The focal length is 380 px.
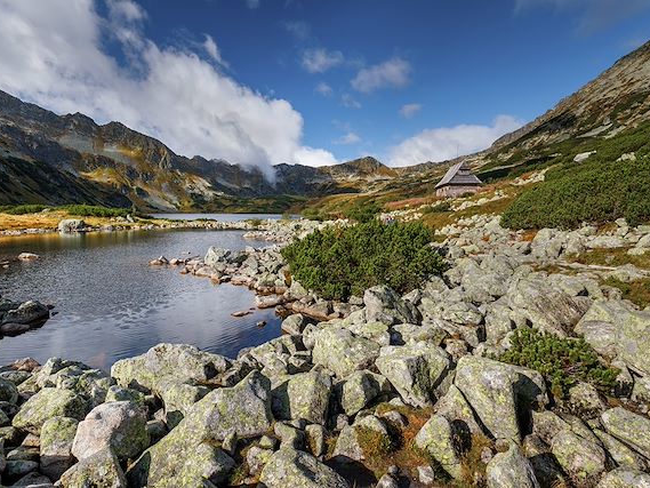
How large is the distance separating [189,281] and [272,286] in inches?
500

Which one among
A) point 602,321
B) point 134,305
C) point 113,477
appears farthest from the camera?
point 134,305

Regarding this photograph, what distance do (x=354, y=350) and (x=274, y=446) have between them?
6.43 metres

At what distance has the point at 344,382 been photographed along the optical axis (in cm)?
1507

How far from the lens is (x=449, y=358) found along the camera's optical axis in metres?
15.9

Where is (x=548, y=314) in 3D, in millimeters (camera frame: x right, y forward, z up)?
(11186, 19602, -3556)

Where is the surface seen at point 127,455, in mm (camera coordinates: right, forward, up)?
(-6048, 11550, -6465)

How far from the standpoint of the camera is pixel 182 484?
10.3m

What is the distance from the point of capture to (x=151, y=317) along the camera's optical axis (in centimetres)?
3417

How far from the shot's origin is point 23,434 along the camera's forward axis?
12.9 m

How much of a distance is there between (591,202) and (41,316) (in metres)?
52.7

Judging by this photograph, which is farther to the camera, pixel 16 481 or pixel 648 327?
pixel 648 327

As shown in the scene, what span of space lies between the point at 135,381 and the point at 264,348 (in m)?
6.53

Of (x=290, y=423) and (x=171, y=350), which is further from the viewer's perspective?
(x=171, y=350)

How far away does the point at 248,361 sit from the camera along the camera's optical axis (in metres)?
18.5

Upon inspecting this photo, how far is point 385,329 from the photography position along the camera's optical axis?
65.0 ft

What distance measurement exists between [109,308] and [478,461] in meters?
35.9

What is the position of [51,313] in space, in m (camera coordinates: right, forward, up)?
(-25.14, 34.55, -6.43)

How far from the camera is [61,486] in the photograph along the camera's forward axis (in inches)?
379

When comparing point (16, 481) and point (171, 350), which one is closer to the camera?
point (16, 481)

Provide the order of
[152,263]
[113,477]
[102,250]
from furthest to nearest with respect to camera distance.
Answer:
1. [102,250]
2. [152,263]
3. [113,477]

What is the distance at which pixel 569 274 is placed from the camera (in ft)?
85.6

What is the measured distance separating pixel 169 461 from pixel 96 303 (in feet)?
108
